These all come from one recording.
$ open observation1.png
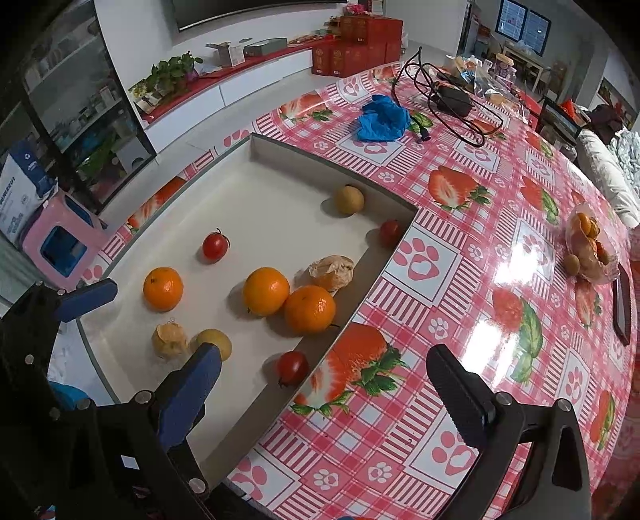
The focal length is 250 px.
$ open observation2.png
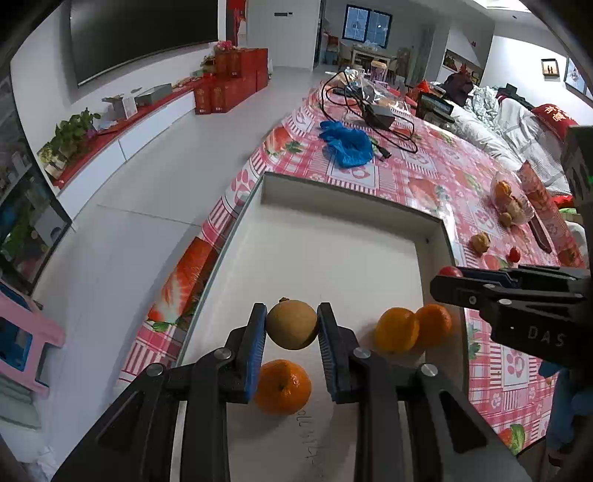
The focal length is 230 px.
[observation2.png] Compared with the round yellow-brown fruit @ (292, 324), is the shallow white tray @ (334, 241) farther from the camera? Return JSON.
{"estimate": true}

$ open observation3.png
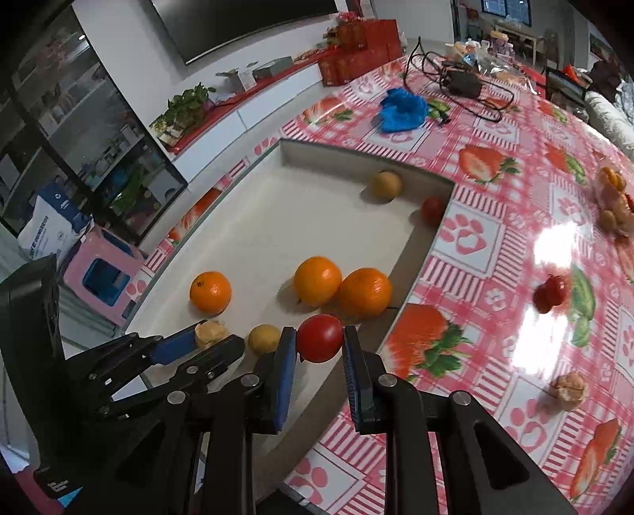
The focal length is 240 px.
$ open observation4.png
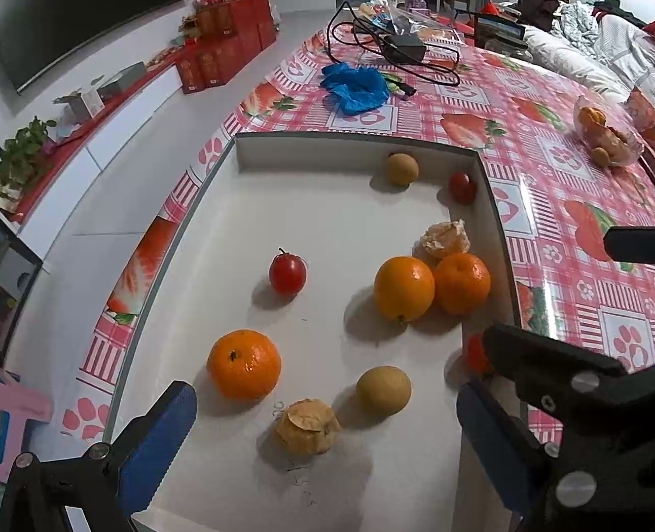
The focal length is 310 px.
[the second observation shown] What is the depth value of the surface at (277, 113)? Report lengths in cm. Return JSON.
{"estimate_cm": 178.1}

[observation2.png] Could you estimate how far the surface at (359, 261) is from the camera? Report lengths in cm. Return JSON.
{"estimate_cm": 21.2}

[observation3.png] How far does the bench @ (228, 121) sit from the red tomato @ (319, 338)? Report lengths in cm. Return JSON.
{"estimate_cm": 165.0}

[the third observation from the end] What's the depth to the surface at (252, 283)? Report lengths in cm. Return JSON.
{"estimate_cm": 19.1}

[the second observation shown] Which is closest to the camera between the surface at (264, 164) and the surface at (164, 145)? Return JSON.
{"estimate": "surface at (264, 164)"}

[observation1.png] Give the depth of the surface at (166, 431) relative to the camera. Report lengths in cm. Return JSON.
{"estimate_cm": 5.1}

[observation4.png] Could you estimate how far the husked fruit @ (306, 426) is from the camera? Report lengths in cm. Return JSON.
{"estimate_cm": 12.3}

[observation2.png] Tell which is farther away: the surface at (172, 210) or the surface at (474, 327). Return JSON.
{"estimate": "surface at (172, 210)"}

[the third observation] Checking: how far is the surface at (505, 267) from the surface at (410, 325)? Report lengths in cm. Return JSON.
{"estimate_cm": 10.0}

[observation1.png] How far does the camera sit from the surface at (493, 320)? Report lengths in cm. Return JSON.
{"estimate_cm": 18.2}

